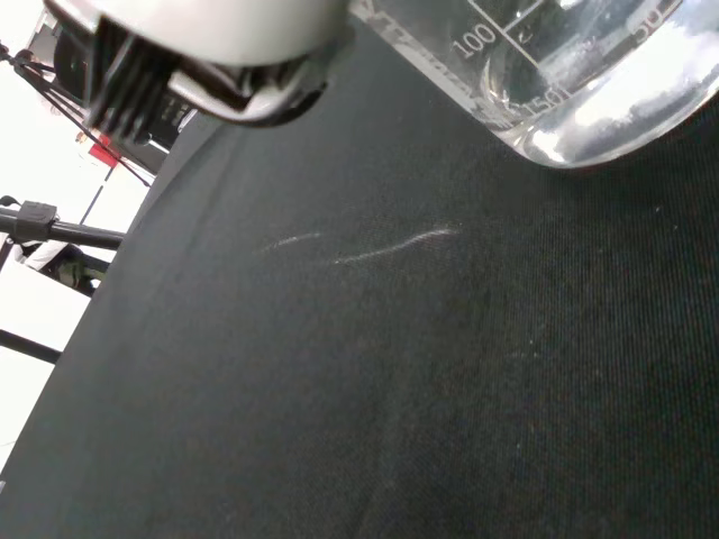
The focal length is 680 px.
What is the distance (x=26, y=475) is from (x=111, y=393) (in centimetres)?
12.2

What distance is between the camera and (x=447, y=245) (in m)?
0.17

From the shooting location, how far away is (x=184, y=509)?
8.38 inches

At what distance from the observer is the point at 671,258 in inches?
4.35

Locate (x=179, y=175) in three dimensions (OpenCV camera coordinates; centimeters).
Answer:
(-15.5, -8.1, 58.2)

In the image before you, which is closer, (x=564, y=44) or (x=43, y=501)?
(x=564, y=44)

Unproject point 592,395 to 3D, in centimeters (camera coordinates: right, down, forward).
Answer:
(3.6, 2.0, 10.9)

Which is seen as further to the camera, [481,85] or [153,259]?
[153,259]

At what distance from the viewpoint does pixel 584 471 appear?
4.05 inches

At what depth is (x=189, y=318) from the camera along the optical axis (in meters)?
0.32

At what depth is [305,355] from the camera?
0.20 m

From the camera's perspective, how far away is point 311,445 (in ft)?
0.56

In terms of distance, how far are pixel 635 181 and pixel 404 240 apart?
0.238ft

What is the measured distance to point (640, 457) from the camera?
0.317ft

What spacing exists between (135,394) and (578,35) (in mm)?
276

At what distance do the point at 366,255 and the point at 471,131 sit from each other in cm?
4.6

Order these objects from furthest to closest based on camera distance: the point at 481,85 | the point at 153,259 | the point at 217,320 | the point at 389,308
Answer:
the point at 153,259
the point at 217,320
the point at 389,308
the point at 481,85

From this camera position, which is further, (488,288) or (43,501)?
(43,501)

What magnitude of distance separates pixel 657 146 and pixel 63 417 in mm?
415

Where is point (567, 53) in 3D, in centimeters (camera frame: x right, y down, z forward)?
(3.5, -3.8, 11.9)

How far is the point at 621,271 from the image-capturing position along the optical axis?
0.386 ft

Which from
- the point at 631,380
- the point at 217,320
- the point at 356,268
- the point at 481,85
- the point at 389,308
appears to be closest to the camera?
the point at 631,380

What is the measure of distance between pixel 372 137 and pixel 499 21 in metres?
0.14
